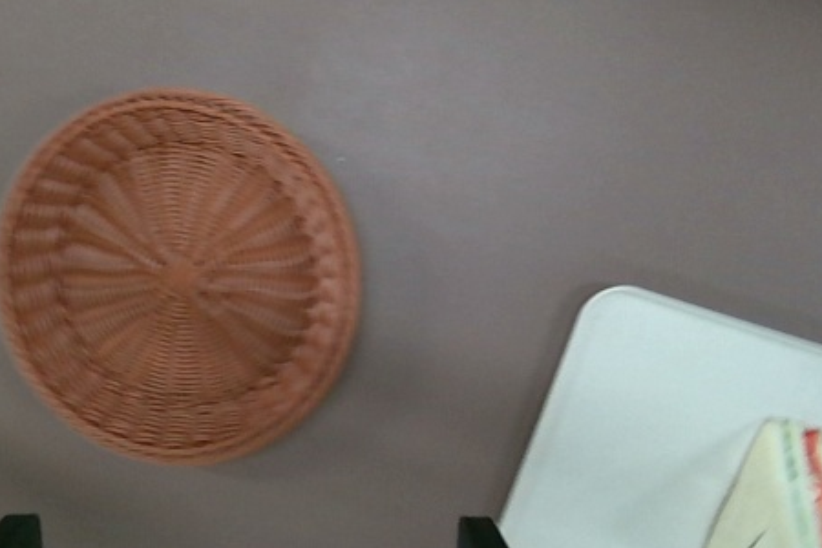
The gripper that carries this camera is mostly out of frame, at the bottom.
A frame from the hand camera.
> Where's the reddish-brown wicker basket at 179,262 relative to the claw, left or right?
Left.
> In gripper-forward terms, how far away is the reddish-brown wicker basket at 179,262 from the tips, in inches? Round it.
17 in along the approach axis.
